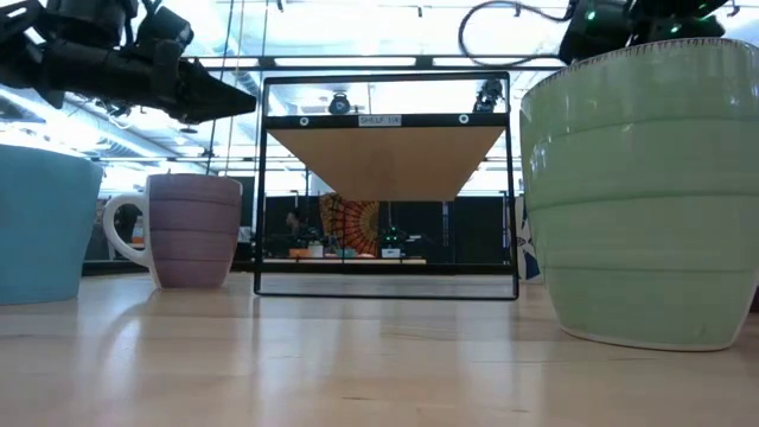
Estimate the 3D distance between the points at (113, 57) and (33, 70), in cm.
8.7
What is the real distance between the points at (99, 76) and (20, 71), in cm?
7.6
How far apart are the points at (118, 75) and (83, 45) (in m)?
0.04
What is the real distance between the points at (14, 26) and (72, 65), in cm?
5.4
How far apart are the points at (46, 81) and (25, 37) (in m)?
0.04
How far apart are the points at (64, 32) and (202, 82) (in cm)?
14.7
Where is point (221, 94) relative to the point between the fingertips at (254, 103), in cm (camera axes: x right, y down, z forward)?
-2.5, 0.1, -4.1
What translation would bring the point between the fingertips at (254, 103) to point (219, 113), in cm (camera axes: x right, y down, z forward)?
-4.7, 1.0, 0.7
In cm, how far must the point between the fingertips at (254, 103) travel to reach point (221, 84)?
5.0
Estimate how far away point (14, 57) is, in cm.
38.7
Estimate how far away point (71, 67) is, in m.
0.41
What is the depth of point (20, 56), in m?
0.39
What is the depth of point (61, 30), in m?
0.41
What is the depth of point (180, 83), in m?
0.41
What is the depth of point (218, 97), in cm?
44.8
